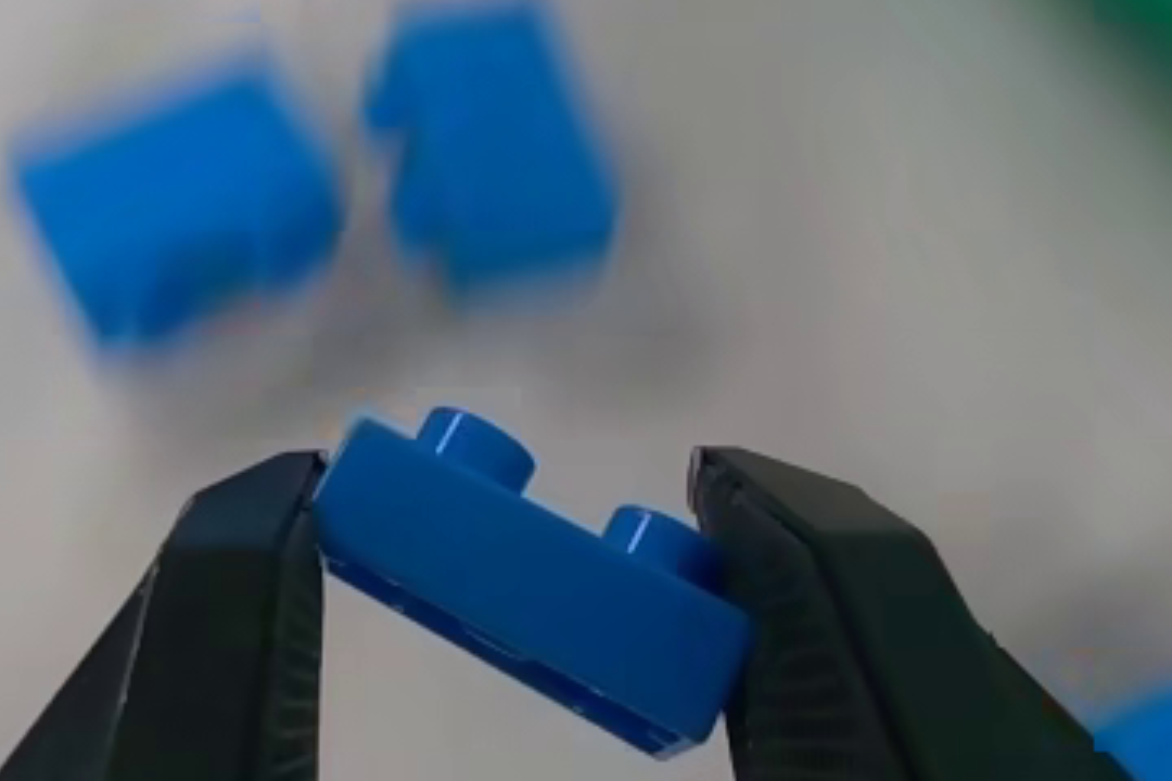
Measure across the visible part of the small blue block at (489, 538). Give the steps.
Physical span ≈ 3.1 cm
Opposite edges: (336, 451), (735, 678)
Span in pixels = √((735 - 336)² + (678 - 451)²) = 459 px
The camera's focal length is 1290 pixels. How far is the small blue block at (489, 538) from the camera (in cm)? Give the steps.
Distance = focal length · physical span / span in pixels = 1290 · 3.1 / 459 = 8.7 cm
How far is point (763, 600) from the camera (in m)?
0.08
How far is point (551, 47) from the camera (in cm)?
16.4
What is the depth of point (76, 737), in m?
0.07
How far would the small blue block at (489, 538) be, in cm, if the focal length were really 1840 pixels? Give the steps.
Distance = focal length · physical span / span in pixels = 1840 · 3.1 / 459 = 12.4 cm
